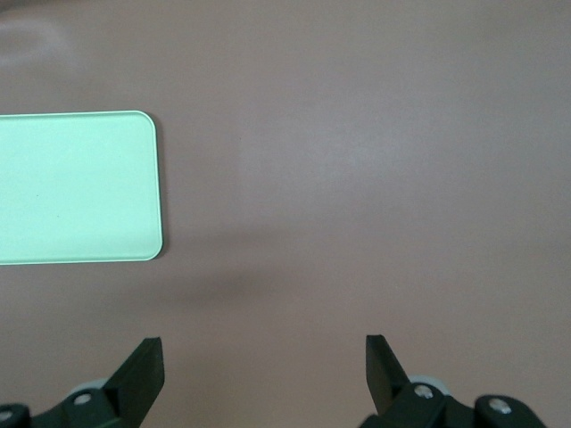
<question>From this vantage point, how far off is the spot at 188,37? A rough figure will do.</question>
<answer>around 60 cm</answer>
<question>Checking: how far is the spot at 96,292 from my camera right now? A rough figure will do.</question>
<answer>around 64 cm</answer>
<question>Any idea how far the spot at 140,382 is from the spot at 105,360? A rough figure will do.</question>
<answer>around 63 cm</answer>
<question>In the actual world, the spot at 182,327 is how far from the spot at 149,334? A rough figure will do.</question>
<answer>around 6 cm</answer>
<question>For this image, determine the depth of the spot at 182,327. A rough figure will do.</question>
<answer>around 64 cm</answer>
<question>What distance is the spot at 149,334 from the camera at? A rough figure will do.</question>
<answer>around 64 cm</answer>
